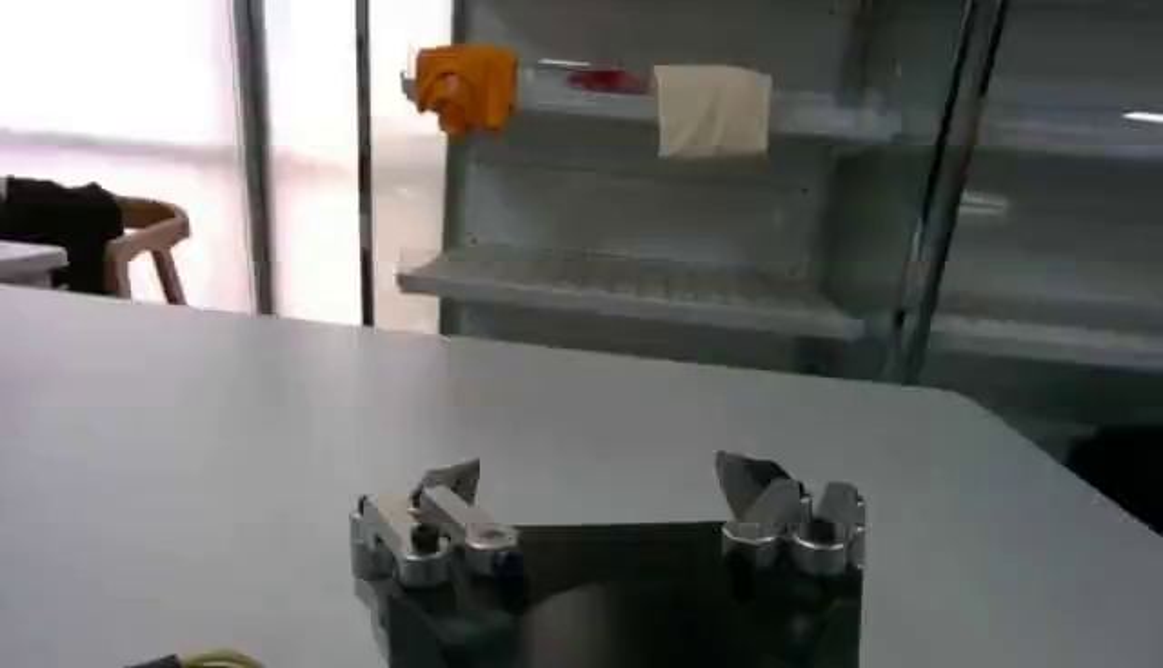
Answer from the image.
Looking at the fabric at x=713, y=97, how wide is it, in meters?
0.191 m.

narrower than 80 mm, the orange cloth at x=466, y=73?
No.

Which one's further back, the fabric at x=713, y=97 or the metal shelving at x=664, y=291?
The metal shelving.

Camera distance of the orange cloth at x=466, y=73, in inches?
41.7 in.

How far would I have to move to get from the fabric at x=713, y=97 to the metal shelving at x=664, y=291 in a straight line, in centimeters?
37.1 cm.

